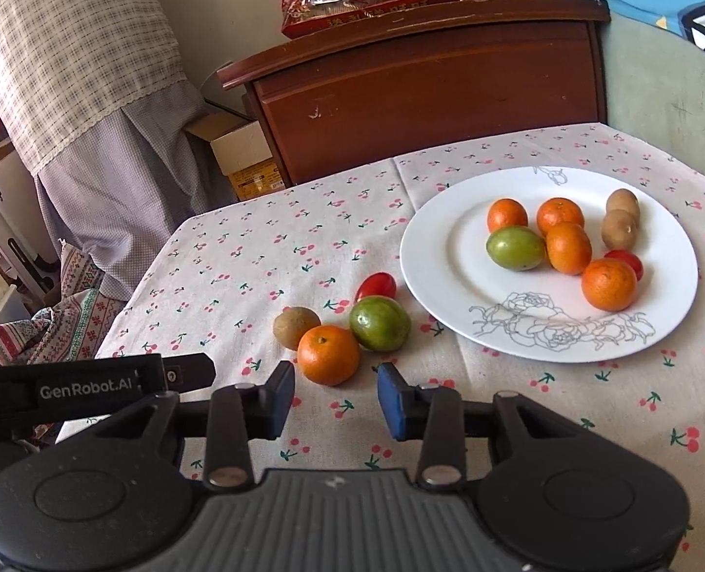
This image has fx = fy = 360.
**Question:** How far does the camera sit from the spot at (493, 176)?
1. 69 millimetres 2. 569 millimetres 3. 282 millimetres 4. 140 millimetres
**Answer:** 3

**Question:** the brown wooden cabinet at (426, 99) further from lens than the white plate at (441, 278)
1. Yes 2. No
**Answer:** 1

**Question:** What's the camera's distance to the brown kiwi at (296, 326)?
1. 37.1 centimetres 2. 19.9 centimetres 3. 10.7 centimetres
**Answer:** 2

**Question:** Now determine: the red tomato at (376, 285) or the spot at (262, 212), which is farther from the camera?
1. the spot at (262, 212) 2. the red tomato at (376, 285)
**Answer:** 1

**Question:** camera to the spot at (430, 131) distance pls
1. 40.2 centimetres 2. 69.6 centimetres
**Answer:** 1

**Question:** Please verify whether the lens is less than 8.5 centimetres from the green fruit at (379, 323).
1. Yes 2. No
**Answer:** 2

